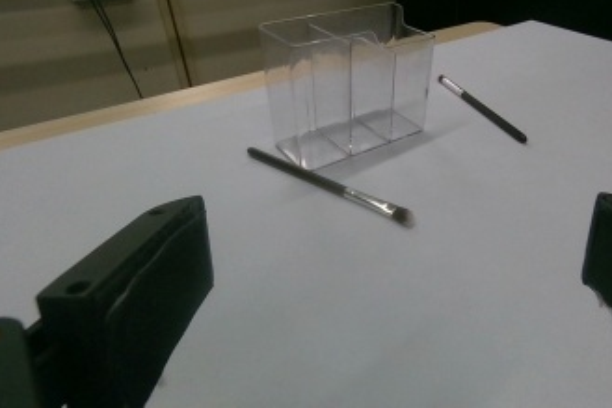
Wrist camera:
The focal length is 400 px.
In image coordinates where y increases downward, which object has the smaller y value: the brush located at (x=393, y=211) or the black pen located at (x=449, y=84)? the black pen
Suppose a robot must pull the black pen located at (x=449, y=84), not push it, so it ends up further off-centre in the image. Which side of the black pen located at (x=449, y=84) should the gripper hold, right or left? right
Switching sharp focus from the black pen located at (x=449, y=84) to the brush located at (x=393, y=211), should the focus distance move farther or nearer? nearer
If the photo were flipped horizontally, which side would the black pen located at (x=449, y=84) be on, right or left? left
